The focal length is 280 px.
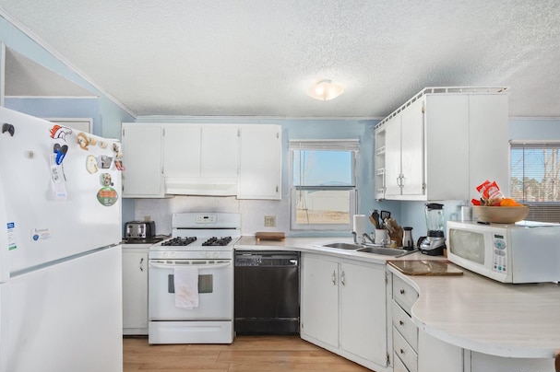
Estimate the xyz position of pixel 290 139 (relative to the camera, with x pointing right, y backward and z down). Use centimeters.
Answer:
(12, -345, -57)

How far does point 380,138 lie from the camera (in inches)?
131

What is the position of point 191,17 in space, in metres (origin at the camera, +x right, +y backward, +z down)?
(-0.48, -1.54, -0.92)

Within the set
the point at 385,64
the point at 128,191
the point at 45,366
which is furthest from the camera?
the point at 128,191

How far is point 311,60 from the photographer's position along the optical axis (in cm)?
199

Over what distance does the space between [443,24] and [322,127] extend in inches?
76.1

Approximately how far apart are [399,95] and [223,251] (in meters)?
2.24

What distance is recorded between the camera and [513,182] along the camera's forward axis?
11.0 feet

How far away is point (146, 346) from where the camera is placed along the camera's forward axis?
2625 mm

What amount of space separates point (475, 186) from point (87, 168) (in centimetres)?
255

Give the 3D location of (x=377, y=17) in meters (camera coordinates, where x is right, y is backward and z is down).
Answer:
(0.53, -1.54, -0.91)

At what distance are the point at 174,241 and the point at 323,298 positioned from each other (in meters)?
1.59

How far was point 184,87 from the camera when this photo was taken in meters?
2.52

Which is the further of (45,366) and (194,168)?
(194,168)

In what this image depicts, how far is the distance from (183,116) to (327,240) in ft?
7.49

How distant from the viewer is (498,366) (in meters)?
1.11

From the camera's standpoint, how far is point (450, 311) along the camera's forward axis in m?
1.20

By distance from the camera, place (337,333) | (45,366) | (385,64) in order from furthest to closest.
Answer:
(337,333) → (385,64) → (45,366)

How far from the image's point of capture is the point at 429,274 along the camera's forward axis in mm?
1728

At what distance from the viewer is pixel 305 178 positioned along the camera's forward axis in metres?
3.46

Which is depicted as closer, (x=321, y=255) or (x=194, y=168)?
(x=321, y=255)

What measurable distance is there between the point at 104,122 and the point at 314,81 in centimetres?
199
